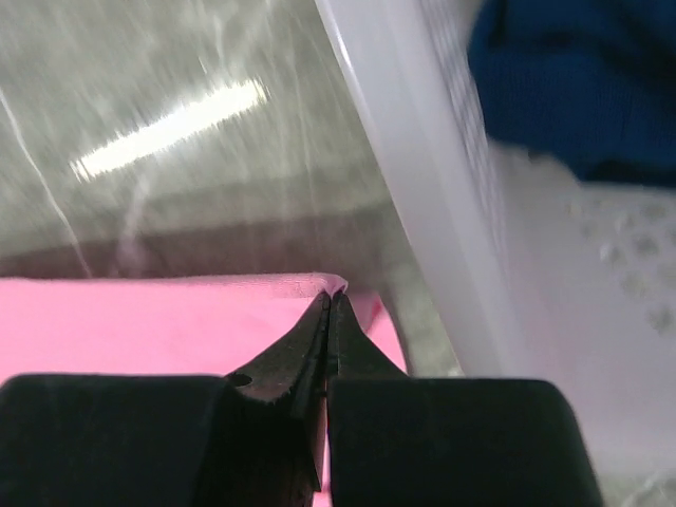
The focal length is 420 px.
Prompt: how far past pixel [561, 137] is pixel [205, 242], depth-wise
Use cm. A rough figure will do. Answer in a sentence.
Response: Pixel [205, 242] is farther by 7 cm.

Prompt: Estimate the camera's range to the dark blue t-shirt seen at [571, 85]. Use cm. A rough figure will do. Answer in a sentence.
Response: The dark blue t-shirt seen at [571, 85] sits about 11 cm away.

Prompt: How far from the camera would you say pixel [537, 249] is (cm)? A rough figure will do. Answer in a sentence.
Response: It's 14 cm away.

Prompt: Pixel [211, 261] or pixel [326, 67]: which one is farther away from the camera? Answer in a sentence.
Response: The farther one is pixel [211, 261].

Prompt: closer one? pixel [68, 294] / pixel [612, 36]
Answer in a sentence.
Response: Pixel [612, 36] is in front.

